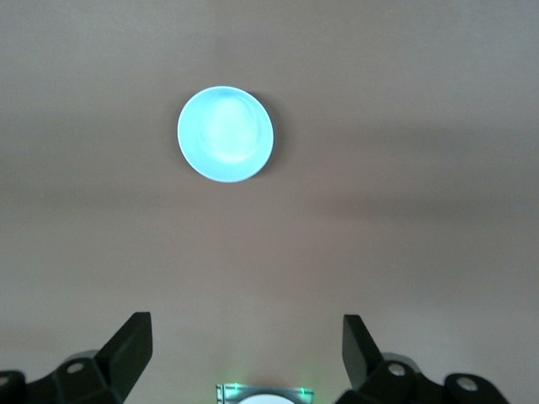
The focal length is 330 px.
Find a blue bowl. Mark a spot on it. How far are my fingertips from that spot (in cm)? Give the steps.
Where the fingertips would meet: pixel (250, 321), depth ≈ 16.4 cm
Blue bowl: pixel (225, 133), depth ≈ 44.6 cm
Forward = object depth - fingertip depth = 44.6 - 16.4 = 28.2 cm
Right of the fingertips ≈ -5.3 cm
Down from the fingertips ≈ -15.6 cm
Straight-line distance = √(forward² + right² + down²) = √(28.2² + (-5.3)² + (-15.6)²) = 32.7 cm
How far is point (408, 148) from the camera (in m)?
0.447
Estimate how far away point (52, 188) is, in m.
0.491
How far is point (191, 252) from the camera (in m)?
0.525
